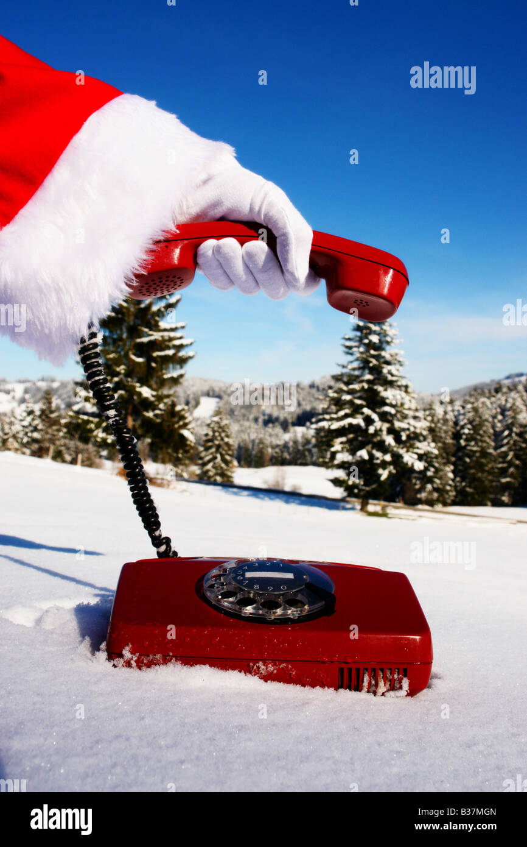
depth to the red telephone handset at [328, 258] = 44.3 centimetres
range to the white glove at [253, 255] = 43.9 centimetres
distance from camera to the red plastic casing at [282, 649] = 34.8 centimetres
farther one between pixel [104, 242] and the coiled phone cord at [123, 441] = The coiled phone cord at [123, 441]
